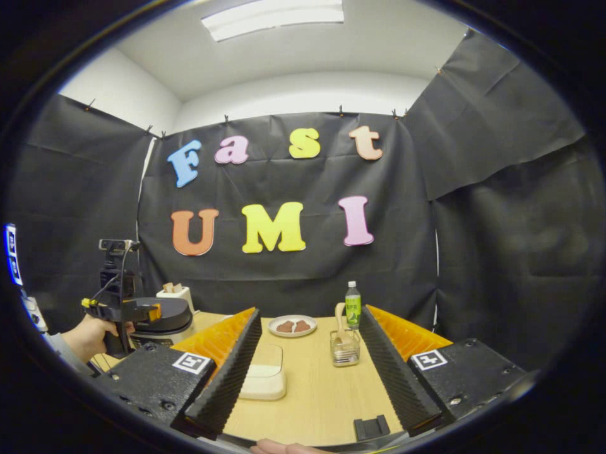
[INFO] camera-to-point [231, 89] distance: 1770 millimeters
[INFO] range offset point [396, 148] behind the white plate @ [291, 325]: 358 millimeters
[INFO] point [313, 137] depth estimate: 1185 millimeters
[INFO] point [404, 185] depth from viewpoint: 1077 millimeters
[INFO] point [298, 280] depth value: 1070 millimeters
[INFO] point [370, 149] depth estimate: 1152 millimeters
